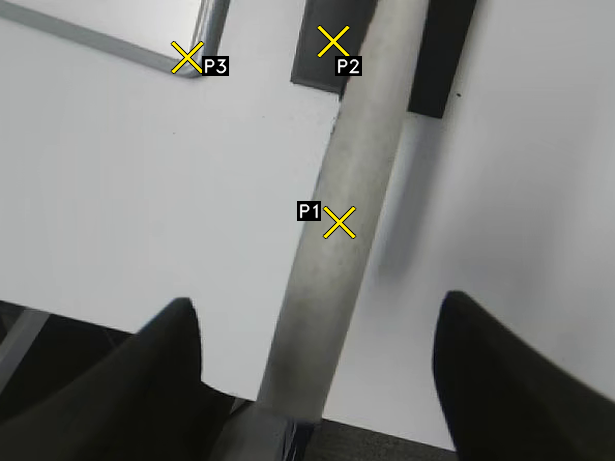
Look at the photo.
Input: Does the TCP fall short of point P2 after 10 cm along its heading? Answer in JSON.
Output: {"estimate": true}
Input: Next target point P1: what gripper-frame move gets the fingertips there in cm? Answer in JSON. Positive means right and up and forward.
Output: {"right_cm": 0.5, "up_cm": 2.5, "forward_cm": 1.0}
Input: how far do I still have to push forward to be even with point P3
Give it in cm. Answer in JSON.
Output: {"estimate_cm": 16.7}
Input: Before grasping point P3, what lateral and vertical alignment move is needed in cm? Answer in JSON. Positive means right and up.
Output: {"right_cm": -6.2, "up_cm": 4.6}
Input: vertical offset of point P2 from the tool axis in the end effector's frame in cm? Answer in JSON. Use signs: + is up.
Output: {"up_cm": 5.4}
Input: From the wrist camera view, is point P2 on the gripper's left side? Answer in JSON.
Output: {"estimate": false}
